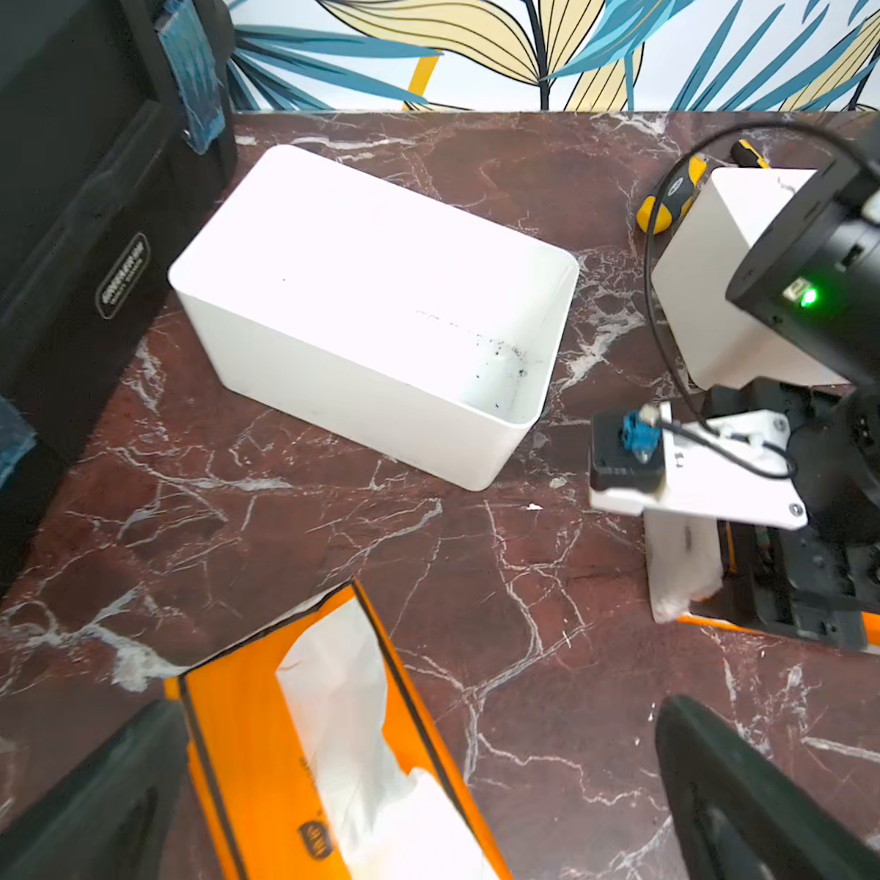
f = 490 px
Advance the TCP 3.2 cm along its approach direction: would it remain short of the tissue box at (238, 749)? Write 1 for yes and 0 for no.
1
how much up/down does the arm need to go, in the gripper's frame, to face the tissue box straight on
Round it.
10 cm down
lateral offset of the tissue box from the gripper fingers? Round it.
7 cm left
